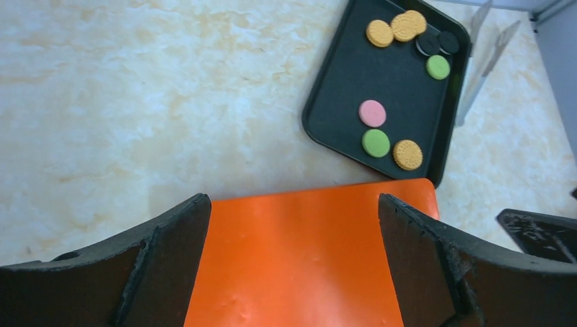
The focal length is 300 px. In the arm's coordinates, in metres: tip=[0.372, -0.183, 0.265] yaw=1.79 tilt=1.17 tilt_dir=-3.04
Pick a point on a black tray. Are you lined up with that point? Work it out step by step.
Black tray: at (365, 73)
Spot straight below the gripper: (247, 227)
Error right in the image ≈ 0.189 m
Error up in the image ≈ 0.258 m
Image right, in the arm's axes = (cos(yaw), sin(yaw)) = (cos(1.79), sin(1.79)) = (-0.217, 0.976)
Image up, in the arm's axes = (-sin(yaw), cos(yaw)) = (-0.976, -0.217)
Move = error right × image right + error up × image up = 0.189 × (-0.217, 0.976) + 0.258 × (-0.976, -0.217) = (-0.293, 0.128) m
Target = tip + move = (0.372, -0.183) + (-0.293, 0.128) = (0.079, -0.055) m
Distance to move = √((-0.293)² + 0.128²) = 0.320 m
Lined up (within 0.02 m)? 0.320 ≥ 0.02, so no
